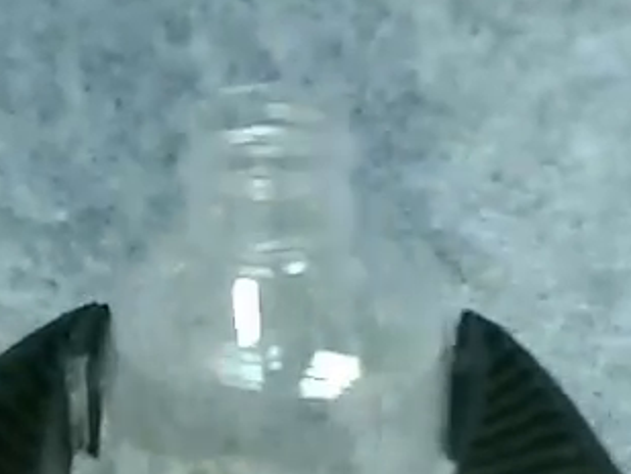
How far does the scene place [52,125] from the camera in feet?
0.387

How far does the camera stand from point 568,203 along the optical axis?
0.127 m

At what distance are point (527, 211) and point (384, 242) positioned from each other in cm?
2.0

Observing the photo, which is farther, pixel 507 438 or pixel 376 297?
pixel 376 297

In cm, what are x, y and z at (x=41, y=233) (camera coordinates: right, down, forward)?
(-3.8, 0.0, 12.6)

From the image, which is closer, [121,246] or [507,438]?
[507,438]

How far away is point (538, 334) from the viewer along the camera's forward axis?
0.138 metres

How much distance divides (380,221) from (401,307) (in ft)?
0.039

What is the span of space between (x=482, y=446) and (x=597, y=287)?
0.137 ft

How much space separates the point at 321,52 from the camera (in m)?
0.115

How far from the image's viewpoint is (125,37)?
112 mm

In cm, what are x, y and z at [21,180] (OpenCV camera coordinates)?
(-4.0, -0.8, 12.2)

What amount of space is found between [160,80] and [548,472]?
6.3 centimetres

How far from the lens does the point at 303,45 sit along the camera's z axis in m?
0.114

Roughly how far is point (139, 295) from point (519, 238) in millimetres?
52

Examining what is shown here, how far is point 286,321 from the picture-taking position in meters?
0.123

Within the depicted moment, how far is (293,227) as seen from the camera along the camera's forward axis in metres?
0.118

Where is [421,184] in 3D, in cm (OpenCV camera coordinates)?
(1.4, -0.7, 12.5)

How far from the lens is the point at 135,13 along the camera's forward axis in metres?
0.111

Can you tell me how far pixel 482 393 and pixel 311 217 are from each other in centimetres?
2.9
